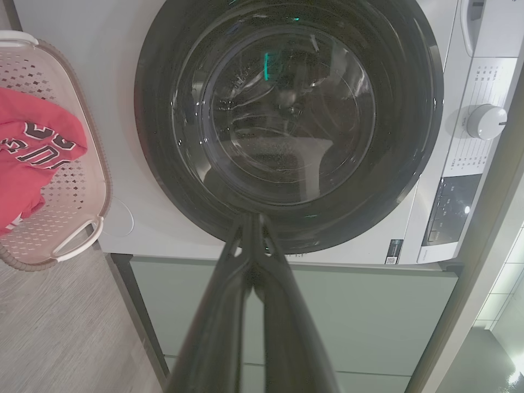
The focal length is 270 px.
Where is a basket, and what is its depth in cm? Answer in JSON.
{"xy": [72, 191], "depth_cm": 50.0}
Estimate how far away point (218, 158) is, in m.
0.53
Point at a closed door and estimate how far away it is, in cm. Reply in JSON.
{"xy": [288, 120], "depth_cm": 49.2}
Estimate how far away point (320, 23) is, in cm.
39.7
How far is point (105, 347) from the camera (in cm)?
72.7
